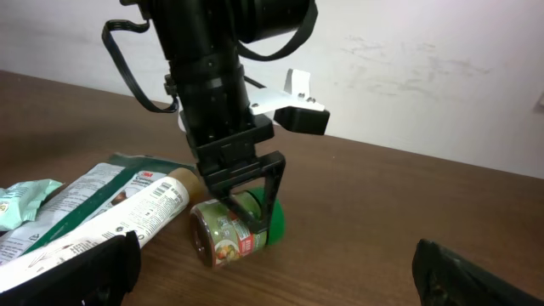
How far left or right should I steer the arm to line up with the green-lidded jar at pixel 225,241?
43 millimeters left or so.

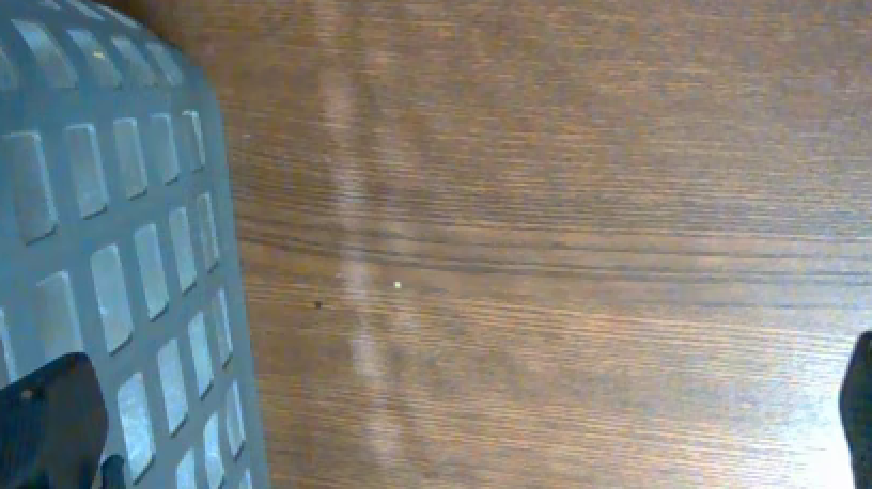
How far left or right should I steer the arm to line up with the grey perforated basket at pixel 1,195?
100 millimeters left or so.

